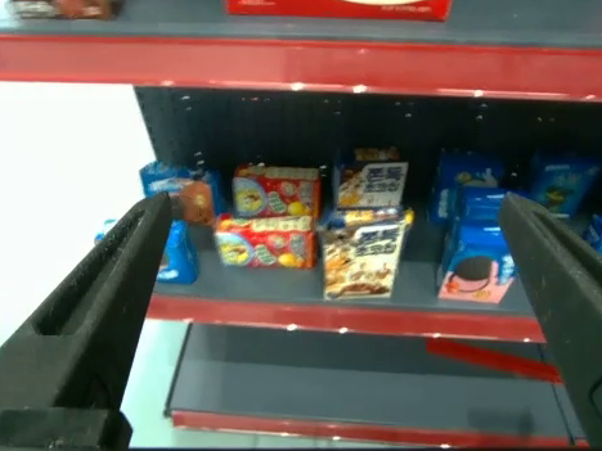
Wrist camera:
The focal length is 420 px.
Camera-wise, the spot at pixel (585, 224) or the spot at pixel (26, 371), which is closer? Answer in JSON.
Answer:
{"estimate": "spot at pixel (26, 371)"}
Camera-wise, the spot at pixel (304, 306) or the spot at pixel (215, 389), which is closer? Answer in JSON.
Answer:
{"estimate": "spot at pixel (304, 306)"}
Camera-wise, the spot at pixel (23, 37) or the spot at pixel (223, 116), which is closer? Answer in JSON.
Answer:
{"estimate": "spot at pixel (23, 37)"}
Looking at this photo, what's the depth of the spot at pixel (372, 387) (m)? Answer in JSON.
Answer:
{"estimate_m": 0.958}
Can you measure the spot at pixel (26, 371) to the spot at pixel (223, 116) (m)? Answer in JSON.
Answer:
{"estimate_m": 0.715}
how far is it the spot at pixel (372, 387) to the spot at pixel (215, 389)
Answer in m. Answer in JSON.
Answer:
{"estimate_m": 0.355}
